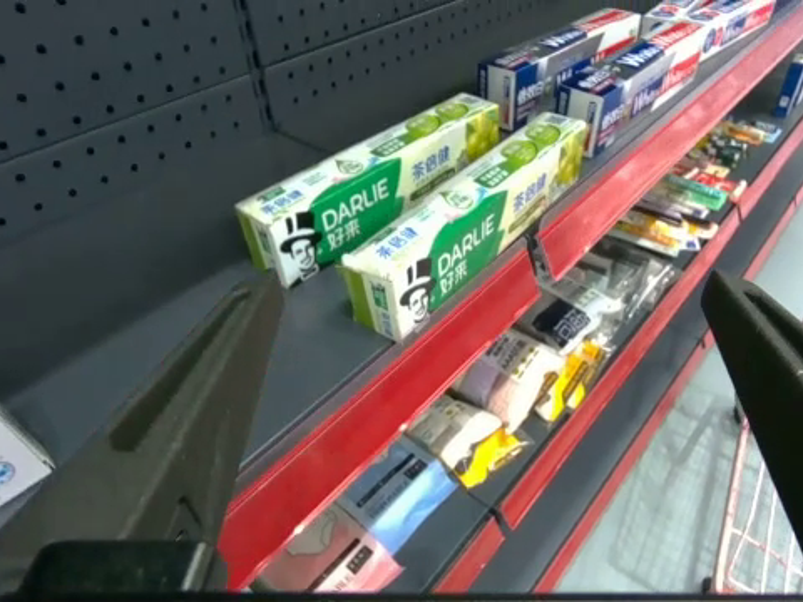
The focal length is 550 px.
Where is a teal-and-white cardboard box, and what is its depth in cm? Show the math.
Pixel: (405, 485)
Endpoints: (365, 527), (431, 456)
Size in pixels = √((431 - 365)² + (527 - 456)²) = 97 px
Real size ≈ 11.3 cm
Distance from the camera = focal length × real size / size in pixels = 550 × 11.3 / 97 = 64.1 cm
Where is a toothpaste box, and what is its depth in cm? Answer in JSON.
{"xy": [609, 94], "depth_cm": 43.8}
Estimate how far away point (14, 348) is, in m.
0.343
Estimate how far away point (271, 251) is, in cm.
34.2
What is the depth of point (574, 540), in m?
1.050
